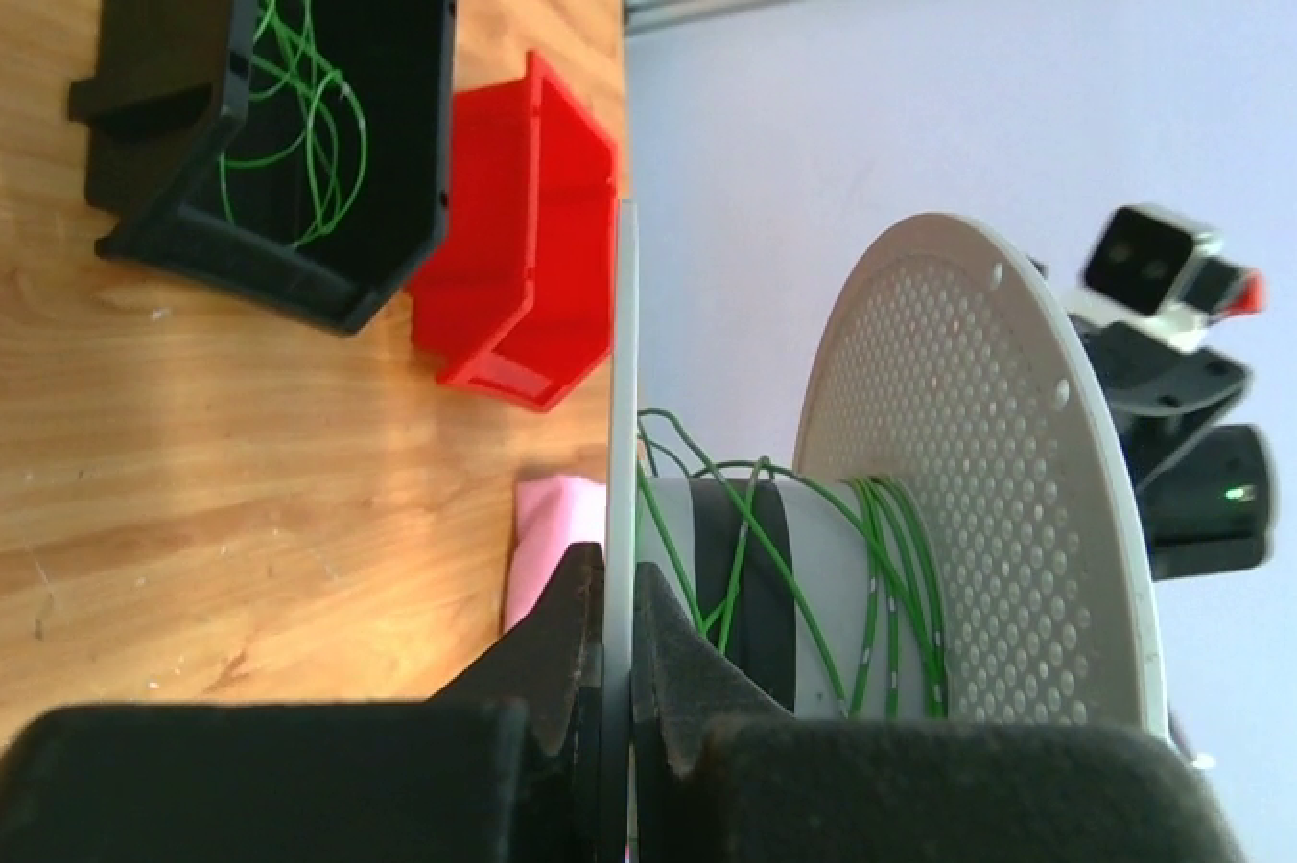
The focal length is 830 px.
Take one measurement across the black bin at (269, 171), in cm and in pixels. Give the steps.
Physical size ~ 13.4 cm
Opposite edges: (87, 166), (446, 166)
Size in pixels = 446 - 87 = 359 px
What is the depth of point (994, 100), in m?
0.736
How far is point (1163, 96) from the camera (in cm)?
69.0
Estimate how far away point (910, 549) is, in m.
0.164
